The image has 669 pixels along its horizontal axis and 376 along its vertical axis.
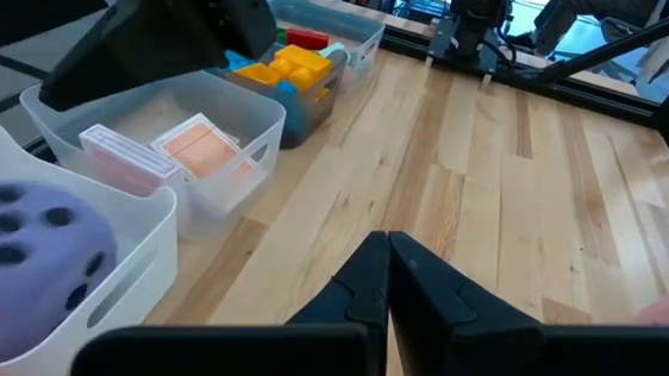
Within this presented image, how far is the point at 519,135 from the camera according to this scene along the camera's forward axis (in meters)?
0.552

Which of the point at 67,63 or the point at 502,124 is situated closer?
the point at 67,63

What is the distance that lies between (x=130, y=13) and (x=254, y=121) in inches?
9.81

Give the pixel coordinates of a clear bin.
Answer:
(229,113)

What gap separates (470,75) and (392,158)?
0.317m

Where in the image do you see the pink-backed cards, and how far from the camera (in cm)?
(175,149), 35.9 cm

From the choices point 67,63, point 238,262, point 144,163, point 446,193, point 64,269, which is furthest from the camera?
point 446,193

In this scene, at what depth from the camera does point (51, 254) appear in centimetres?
23.0

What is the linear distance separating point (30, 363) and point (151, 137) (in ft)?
0.928

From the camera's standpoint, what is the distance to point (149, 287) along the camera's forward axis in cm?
28.2

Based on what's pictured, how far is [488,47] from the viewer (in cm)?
67.3

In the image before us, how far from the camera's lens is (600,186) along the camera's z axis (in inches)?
19.17

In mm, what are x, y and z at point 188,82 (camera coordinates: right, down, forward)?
(-163, -118, 440)

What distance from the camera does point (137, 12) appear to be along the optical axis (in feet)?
0.566

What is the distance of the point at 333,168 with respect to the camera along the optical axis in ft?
1.465

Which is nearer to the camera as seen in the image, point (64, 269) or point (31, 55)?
point (64, 269)

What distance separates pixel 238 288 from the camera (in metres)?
0.322

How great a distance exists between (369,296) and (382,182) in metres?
0.375

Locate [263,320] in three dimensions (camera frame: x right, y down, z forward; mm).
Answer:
(-55, 103, 304)
